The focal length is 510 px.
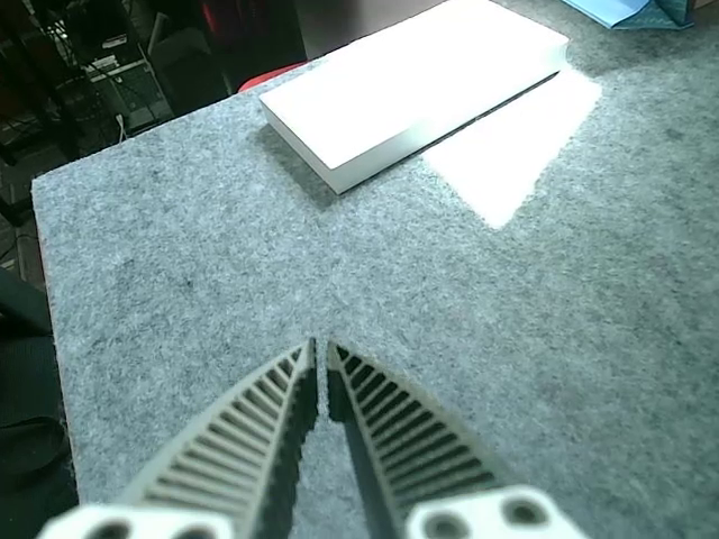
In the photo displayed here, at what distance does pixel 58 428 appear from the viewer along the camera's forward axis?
55.6cm

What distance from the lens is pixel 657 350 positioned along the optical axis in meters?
0.222

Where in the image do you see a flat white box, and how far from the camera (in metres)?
(416, 84), 0.333 metres

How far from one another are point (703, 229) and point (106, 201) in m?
0.355

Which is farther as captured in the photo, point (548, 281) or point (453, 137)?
point (453, 137)

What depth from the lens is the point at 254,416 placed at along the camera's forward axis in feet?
0.333

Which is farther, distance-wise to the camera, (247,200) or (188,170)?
(188,170)

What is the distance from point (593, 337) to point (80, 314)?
0.268m

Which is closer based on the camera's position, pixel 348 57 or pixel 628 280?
pixel 628 280

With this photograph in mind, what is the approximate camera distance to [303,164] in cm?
33.5

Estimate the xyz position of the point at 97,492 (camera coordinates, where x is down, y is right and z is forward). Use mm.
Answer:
(97, -114, 222)

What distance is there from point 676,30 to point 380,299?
30.0 centimetres

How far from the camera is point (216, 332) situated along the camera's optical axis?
0.265 metres

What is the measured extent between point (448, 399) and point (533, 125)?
0.634ft

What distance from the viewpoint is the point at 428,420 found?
99 millimetres

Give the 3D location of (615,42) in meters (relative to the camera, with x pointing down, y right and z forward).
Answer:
(-0.163, 0.184, 0.364)

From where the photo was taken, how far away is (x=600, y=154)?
0.981 feet

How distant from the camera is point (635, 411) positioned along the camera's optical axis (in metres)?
0.209
